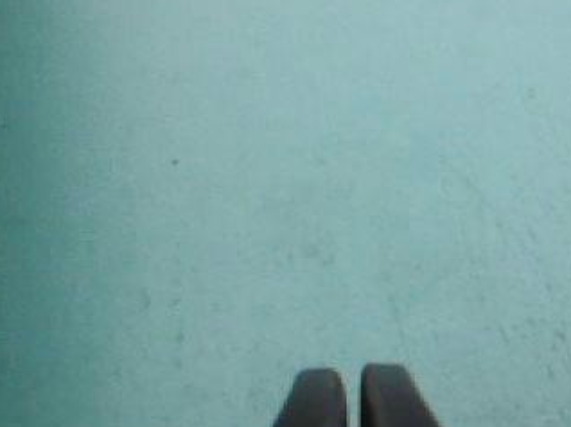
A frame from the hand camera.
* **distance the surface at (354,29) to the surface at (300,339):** 7.0 inches.
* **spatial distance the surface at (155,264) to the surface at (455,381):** 5.3 inches.
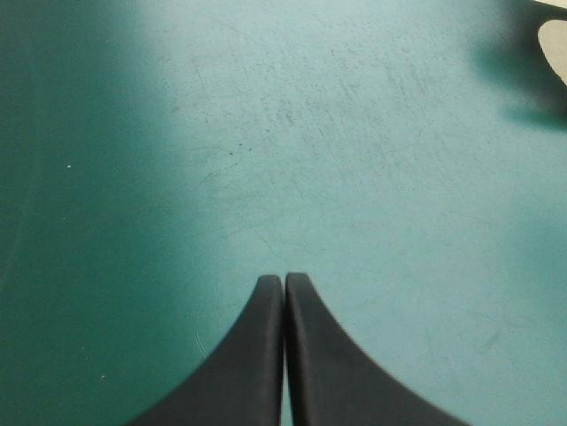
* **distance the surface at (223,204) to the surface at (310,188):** 2.8 inches.
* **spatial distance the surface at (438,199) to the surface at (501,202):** 2.0 inches.
